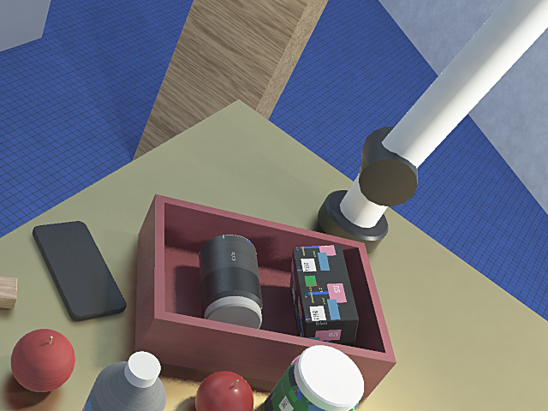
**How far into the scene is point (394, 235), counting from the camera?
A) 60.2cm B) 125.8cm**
B

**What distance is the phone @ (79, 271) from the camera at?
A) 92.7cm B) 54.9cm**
A

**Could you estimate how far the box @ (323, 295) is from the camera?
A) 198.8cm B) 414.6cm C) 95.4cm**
C

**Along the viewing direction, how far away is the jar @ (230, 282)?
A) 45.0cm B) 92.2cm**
B

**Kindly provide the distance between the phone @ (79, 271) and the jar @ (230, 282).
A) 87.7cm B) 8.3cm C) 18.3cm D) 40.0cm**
C

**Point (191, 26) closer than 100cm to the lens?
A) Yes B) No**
B

